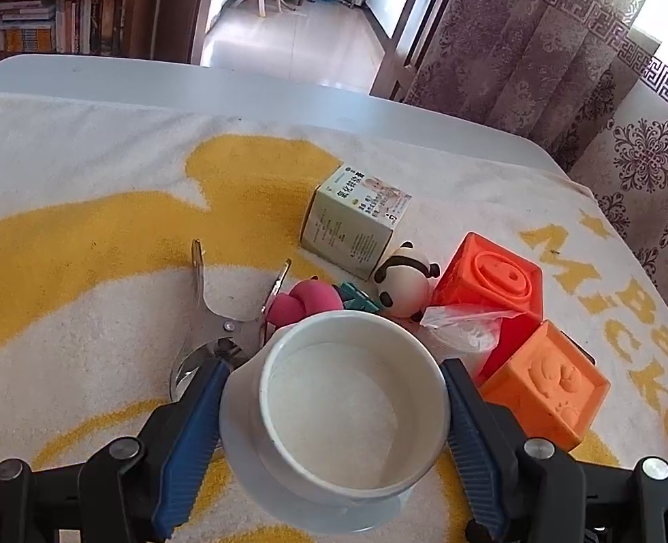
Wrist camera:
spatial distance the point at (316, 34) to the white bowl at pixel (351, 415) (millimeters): 3374
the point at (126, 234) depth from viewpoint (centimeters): 22.6
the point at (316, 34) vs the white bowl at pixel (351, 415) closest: white bowl at pixel (351, 415)
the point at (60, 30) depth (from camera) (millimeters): 979
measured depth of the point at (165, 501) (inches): 2.7
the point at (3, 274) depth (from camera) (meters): 0.178
